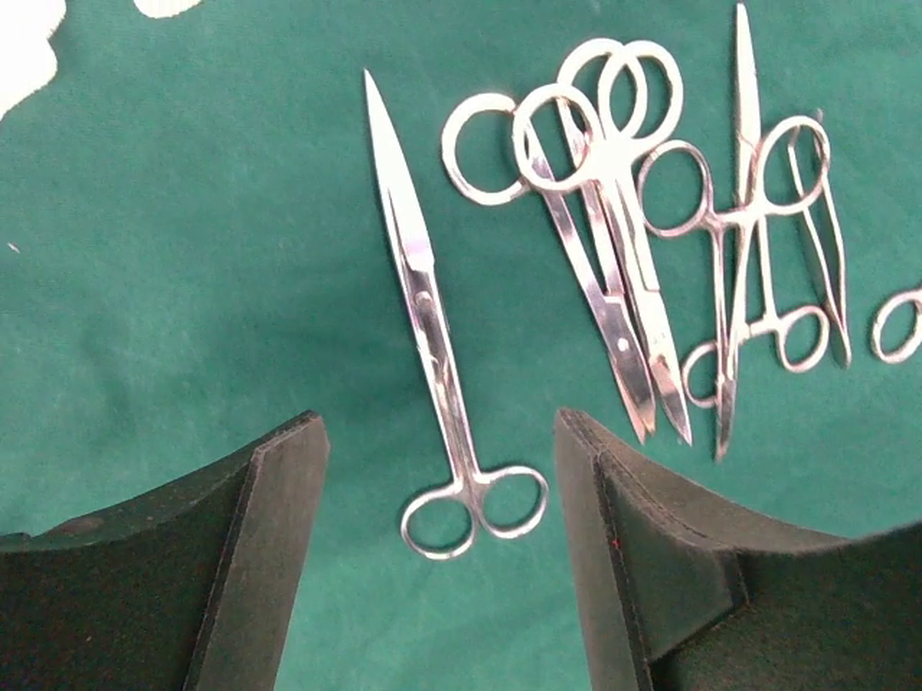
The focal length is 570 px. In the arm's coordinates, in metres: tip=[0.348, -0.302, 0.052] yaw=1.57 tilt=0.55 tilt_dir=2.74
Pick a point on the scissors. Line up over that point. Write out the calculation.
Scissors: pixel (411, 248)
Where the gripper would land: (419, 377)
Offset right in the picture ≈ -0.002 m
Offset up in the picture ≈ 0.041 m
Picture right, in the arm's axes = (cos(yaw), sin(yaw)) = (cos(1.57), sin(1.57)) = (0.001, 1.000)
Picture up, in the arm's axes = (-sin(yaw), cos(yaw)) = (-1.000, 0.001)
Move = offset right × picture right + offset up × picture up = -0.002 × (0.001, 1.000) + 0.041 × (-1.000, 0.001) = (-0.041, -0.002) m
Goal = tip + move = (0.348, -0.302) + (-0.041, -0.002) = (0.307, -0.304) m
Distance to move = √((-0.041)² + (-0.002)²) = 0.041 m
Lined up before moving (within 0.02 m)? 0.041 ≥ 0.02, so no
